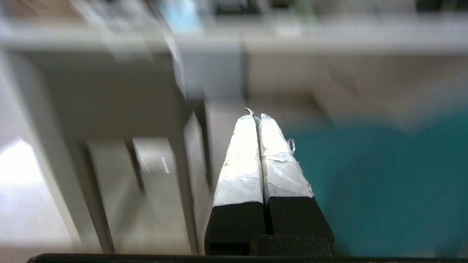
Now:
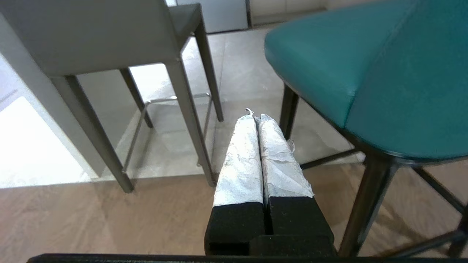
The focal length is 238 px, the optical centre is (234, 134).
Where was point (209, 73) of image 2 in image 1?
[205, 146]
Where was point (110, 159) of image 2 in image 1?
[99, 218]
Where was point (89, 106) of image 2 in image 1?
[93, 169]
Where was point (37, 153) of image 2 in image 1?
[20, 203]
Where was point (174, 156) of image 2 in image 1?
[160, 222]
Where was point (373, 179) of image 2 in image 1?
out of view
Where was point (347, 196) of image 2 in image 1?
out of view
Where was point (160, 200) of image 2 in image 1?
out of view
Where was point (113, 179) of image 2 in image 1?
[95, 240]
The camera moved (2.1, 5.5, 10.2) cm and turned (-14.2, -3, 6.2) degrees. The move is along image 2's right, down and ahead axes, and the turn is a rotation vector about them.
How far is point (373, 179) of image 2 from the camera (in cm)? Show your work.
Match in image 1: out of view, so can't triangulate
Estimated depth ≈ 36.1 cm
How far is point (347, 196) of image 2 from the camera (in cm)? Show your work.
Match in image 1: out of view, so can't triangulate
Estimated depth ≈ 85.9 cm
